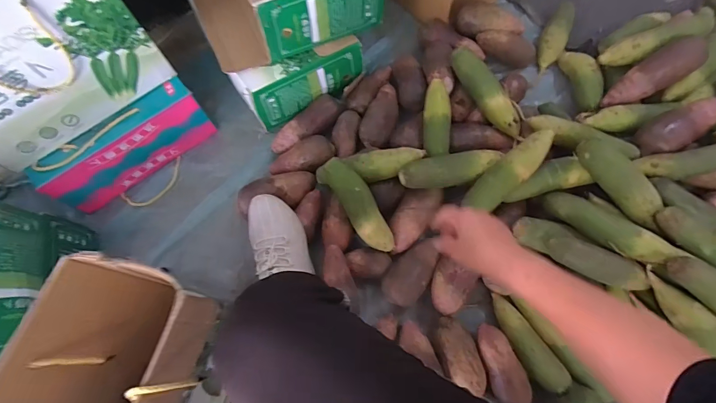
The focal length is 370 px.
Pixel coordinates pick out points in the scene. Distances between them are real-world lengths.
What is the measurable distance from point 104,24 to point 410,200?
2.016 feet

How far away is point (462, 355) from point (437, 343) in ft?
0.15

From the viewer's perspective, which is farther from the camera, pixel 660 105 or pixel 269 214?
pixel 660 105

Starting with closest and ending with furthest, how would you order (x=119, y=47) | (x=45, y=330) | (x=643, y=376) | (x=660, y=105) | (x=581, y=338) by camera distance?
(x=643, y=376)
(x=581, y=338)
(x=45, y=330)
(x=119, y=47)
(x=660, y=105)

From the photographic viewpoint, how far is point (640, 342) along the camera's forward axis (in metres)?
0.27

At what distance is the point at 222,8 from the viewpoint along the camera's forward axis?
2.735 ft

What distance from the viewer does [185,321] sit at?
14.94 inches

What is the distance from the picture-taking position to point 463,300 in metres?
0.68

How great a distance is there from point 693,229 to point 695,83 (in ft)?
1.22

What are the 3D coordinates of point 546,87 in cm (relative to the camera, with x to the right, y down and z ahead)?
(45.3, -27.4, 88.6)

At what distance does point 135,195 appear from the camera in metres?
0.82

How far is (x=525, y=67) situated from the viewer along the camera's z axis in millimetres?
895

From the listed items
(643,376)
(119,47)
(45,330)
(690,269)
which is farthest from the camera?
(119,47)

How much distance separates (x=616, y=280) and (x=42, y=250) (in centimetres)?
96.1

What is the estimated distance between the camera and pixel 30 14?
54.0 centimetres

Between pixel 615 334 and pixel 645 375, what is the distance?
1.23 inches

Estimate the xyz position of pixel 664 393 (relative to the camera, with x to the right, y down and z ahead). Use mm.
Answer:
(212, 133, 253)

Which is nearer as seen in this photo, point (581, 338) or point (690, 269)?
point (581, 338)

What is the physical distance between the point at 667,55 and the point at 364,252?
0.72 m

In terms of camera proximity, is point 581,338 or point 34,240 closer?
point 581,338

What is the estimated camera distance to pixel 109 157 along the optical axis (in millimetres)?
739

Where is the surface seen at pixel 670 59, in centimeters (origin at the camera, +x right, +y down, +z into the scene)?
(61.1, -27.7, 72.1)

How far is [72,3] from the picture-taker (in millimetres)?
568
